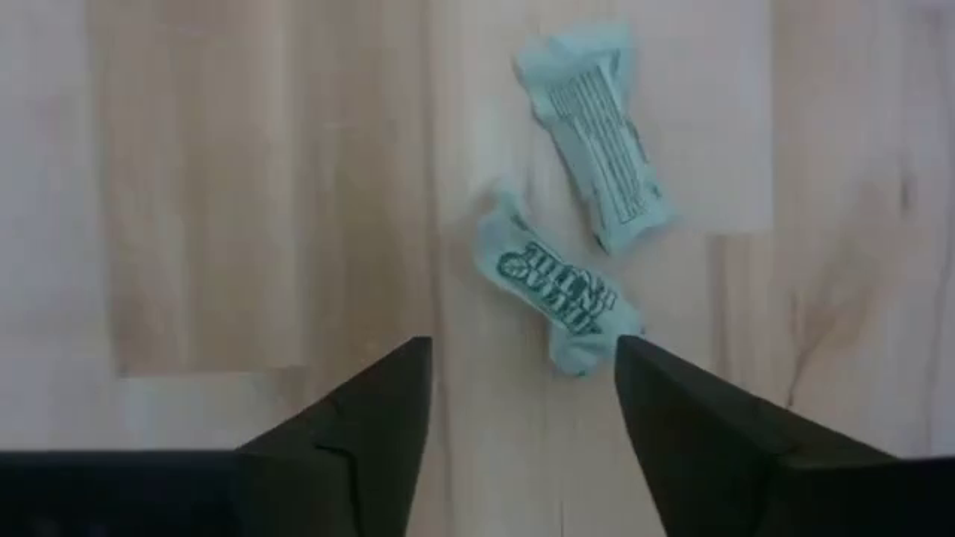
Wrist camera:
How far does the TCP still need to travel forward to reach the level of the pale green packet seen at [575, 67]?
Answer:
4.9 cm
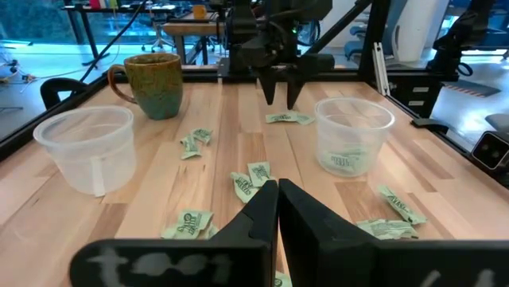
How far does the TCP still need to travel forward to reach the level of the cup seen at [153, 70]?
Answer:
39.4 cm
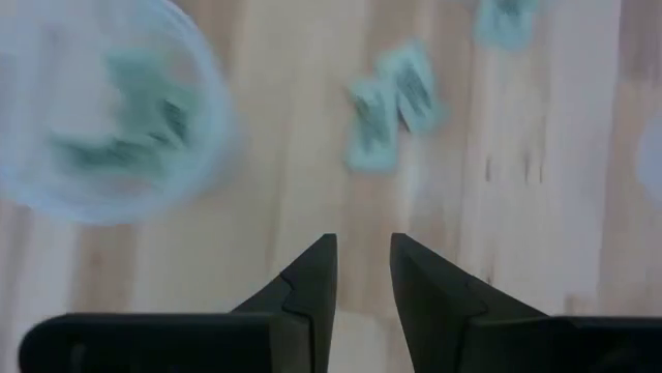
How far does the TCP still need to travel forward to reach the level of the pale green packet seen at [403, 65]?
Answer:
15.0 cm
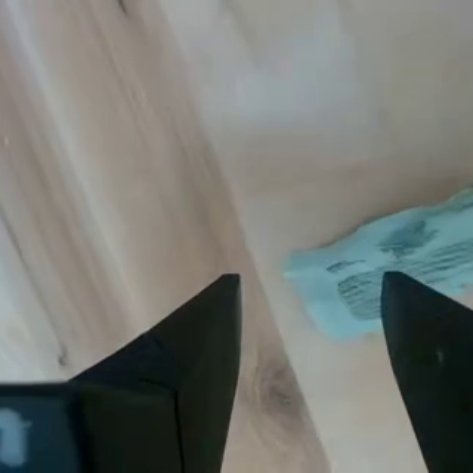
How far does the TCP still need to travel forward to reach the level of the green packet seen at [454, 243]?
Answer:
1.9 cm
